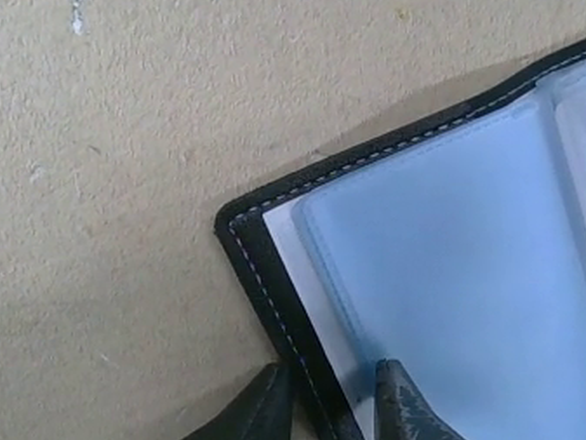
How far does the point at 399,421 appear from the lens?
0.102m

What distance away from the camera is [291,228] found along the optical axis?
0.140m

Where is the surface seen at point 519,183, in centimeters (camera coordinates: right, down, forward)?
(4.9, -0.8, 14.2)

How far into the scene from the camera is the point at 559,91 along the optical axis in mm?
144

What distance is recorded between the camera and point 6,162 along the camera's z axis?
0.131 m

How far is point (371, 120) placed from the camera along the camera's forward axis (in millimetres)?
144

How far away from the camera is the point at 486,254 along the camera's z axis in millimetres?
144

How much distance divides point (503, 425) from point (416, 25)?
9.2 cm

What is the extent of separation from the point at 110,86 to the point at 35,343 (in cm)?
5.3

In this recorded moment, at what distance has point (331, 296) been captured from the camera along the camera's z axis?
0.471 feet

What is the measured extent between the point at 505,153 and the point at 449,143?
13mm

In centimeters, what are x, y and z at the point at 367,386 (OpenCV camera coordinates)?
(1.7, 3.7, 14.8)

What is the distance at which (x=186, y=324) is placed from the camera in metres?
0.145

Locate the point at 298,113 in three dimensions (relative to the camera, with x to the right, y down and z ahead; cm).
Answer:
(0.1, -2.1, 14.0)

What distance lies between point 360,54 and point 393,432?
7.8 cm

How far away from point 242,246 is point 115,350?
34 mm

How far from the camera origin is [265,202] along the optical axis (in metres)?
0.140

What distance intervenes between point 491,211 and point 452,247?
11 mm
